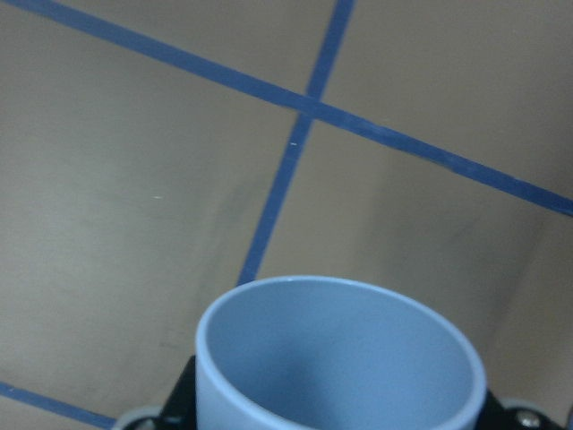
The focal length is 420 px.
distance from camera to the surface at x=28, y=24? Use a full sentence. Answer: Relative to the camera, the surface at x=28, y=24 sits at a depth of 0.228 metres.
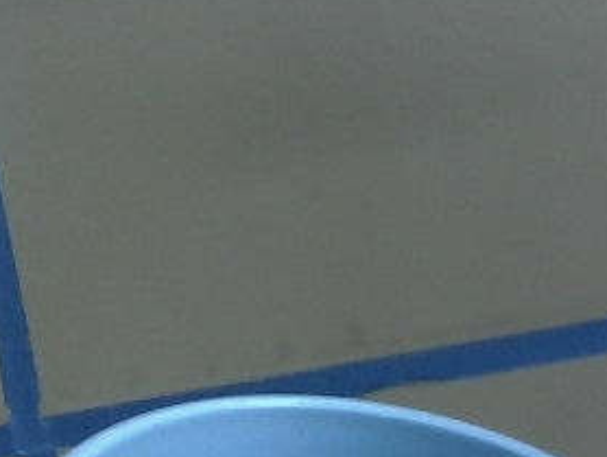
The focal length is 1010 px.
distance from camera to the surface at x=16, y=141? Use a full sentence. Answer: Relative to the camera, the surface at x=16, y=141 sits at a depth of 0.265 metres.
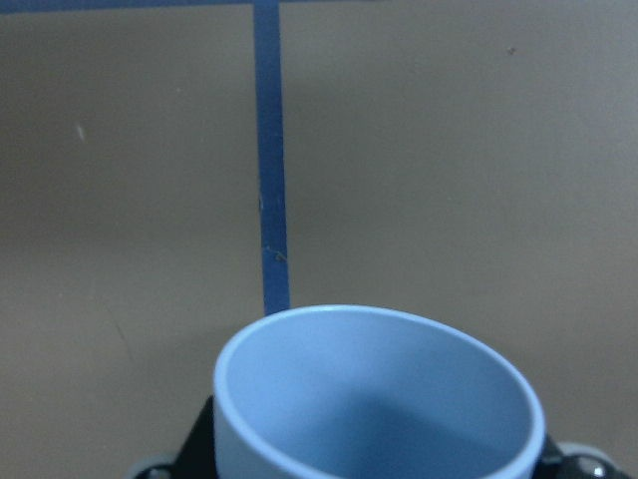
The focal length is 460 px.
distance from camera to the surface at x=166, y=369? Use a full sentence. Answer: Relative to the camera, the surface at x=166, y=369 sits at a depth of 0.183 metres.
